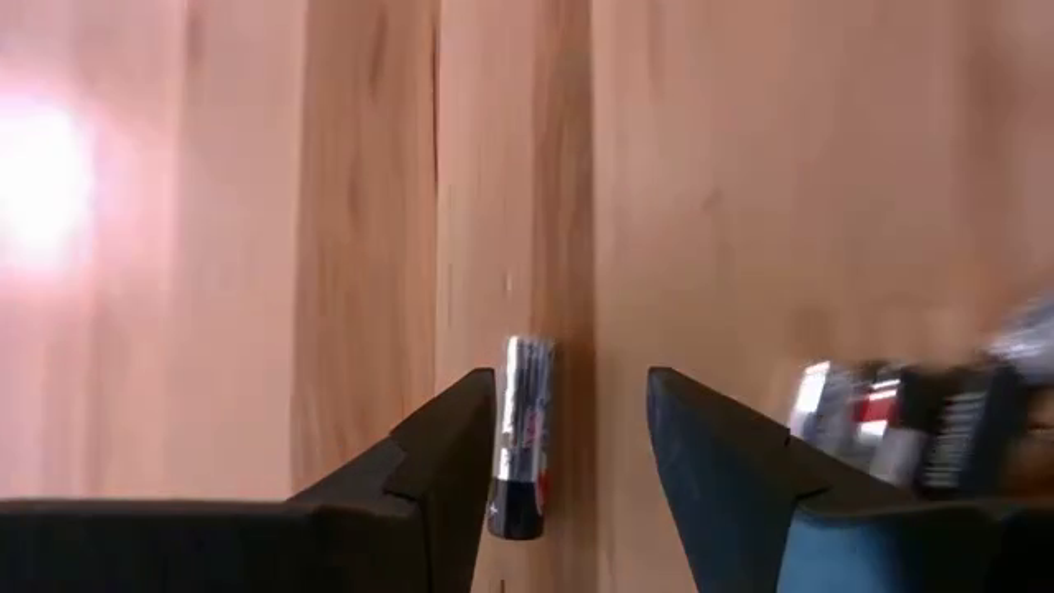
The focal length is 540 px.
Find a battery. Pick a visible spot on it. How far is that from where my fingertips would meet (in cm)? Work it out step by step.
Where the fingertips would meet: at (580, 394), depth ≈ 11.0 cm
Battery: at (517, 476), depth ≈ 12.9 cm
Ahead = object depth − fingertip depth = 12.9 − 11.0 = 1.9 cm
Right of the fingertips ≈ -1.3 cm
Down from the fingertips ≈ 2.3 cm
Total distance = √(ahead² + right² + down²) = √(1.9² + (-1.3)² + 2.3²) = 3.3 cm
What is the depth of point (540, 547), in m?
0.135
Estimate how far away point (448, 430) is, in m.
0.076
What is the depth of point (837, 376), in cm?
12.4
